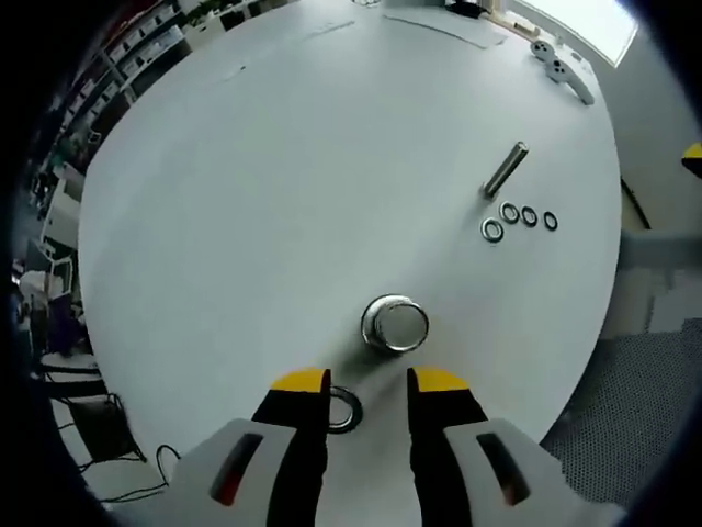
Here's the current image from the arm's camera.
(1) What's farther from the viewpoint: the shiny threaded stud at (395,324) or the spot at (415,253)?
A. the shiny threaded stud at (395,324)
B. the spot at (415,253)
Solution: B
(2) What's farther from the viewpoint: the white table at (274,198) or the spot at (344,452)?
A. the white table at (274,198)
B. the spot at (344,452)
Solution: A
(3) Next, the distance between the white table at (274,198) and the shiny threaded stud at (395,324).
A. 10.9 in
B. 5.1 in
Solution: B
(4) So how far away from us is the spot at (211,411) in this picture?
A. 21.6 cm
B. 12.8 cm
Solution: B
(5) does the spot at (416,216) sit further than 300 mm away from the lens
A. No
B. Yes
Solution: A
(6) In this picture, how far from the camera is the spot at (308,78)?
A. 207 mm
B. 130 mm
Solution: A
